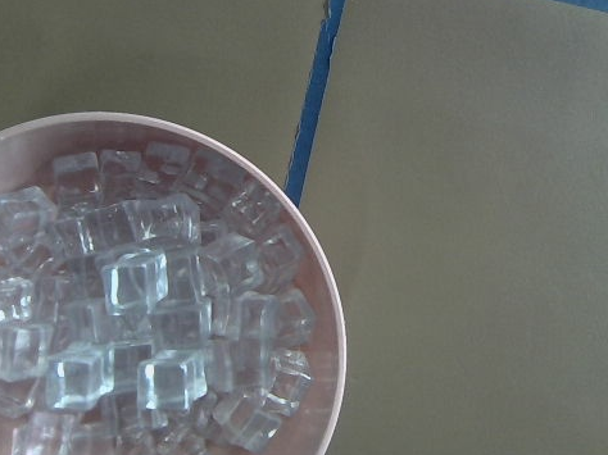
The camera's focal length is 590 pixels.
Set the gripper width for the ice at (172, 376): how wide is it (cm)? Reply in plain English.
The physical width of the ice at (172, 376) comes out to 3.1 cm.
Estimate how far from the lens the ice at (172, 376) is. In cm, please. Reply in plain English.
The ice at (172, 376) appears at a camera distance of 28.7 cm.
